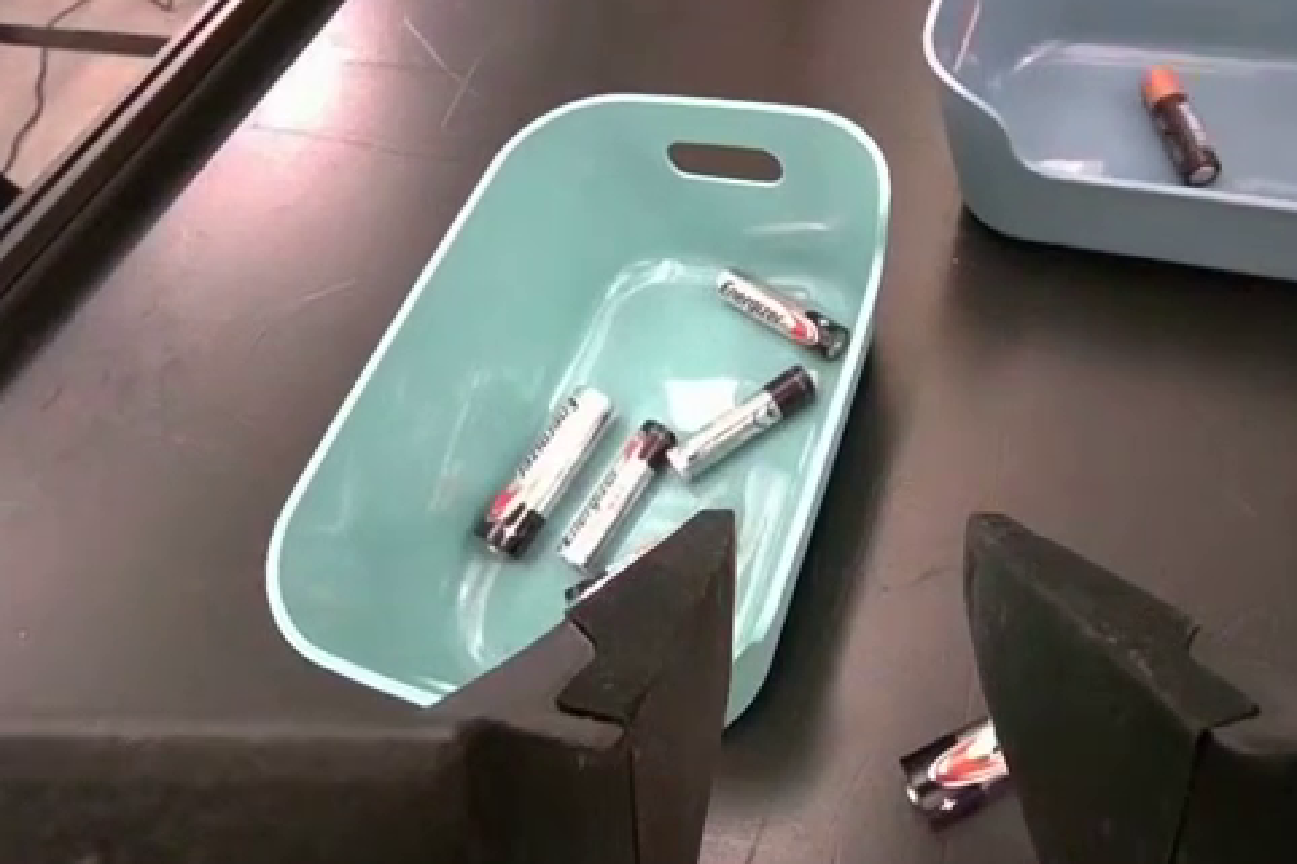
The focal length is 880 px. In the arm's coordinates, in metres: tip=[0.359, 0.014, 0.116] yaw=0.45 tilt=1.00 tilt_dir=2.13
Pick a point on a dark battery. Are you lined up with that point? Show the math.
Dark battery: pixel (953, 771)
Spot straight below the gripper: (899, 761)
Offset right in the picture ~ 0.011 m
Offset up in the picture ~ -0.003 m
Picture right, in the arm's axes = (cos(yaw), sin(yaw)) = (cos(0.45), sin(0.45)) = (0.900, 0.435)
Picture up, in the arm's axes = (-sin(yaw), cos(yaw)) = (-0.435, 0.900)
Move = offset right * picture right + offset up * picture up = 0.011 * (0.900, 0.435) + (-0.003) * (-0.435, 0.900) = (0.011, 0.002) m
Target = tip + move = (0.359, 0.014) + (0.011, 0.002) = (0.370, 0.016) m
Length of the move = sqrt(0.011**2 + 0.002**2) = 0.011 m
Lined up (within 0.02 m)? 0.011 < 0.02, so yes
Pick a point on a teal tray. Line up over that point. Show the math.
Teal tray: pixel (563, 302)
Spot straight below the gripper: (899, 761)
Offset right in the picture ~ -0.082 m
Offset up in the picture ~ 0.121 m
Picture right, in the arm's axes = (cos(yaw), sin(yaw)) = (cos(0.45), sin(0.45)) = (0.900, 0.435)
Picture up, in the arm's axes = (-sin(yaw), cos(yaw)) = (-0.435, 0.900)
Move = offset right * picture right + offset up * picture up = -0.082 * (0.900, 0.435) + 0.121 * (-0.435, 0.900) = (-0.126, 0.073) m
Target = tip + move = (0.359, 0.014) + (-0.126, 0.073) = (0.233, 0.087) m
Length of the move = sqrt((-0.126)**2 + 0.073**2) = 0.146 m
Already lined up (within 0.02 m)? 0.146 >= 0.02, so no
